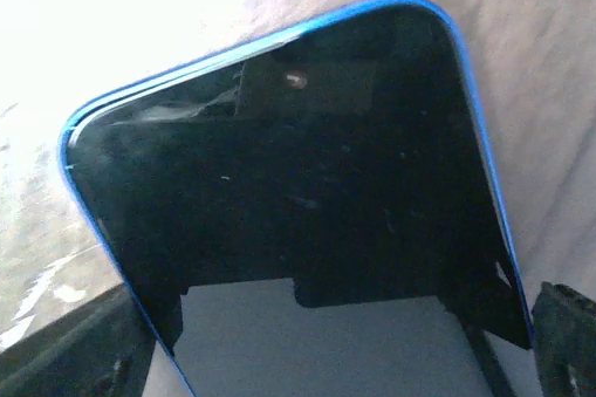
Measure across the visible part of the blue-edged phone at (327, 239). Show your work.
True span ≈ 7.7 cm
Edge pixels: (141, 307), (496, 179)
Apparent span = √((496 - 141)² + (307 - 179)²) = 377 px
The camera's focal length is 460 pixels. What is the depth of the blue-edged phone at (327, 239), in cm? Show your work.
Distance = focal length · true span / apparent span = 460 · 7.7 / 377 = 9.4 cm
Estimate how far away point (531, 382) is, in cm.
10.7
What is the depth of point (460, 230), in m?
0.094
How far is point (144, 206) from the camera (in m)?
0.087
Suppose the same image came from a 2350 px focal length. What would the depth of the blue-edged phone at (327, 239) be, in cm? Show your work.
Distance = focal length · true span / apparent span = 2350 · 7.7 / 377 = 48.0 cm
